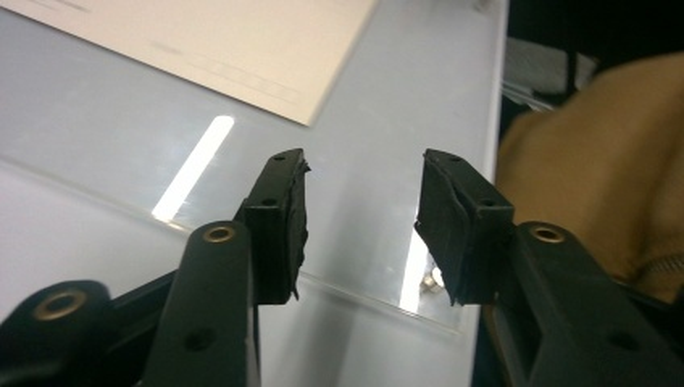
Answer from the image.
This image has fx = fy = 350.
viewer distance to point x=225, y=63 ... 18.0 centimeters
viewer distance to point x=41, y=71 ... 15.7 centimeters
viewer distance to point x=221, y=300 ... 5.5 centimeters
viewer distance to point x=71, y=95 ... 15.3 centimeters
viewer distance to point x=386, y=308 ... 13.1 centimeters
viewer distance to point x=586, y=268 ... 6.6 centimeters
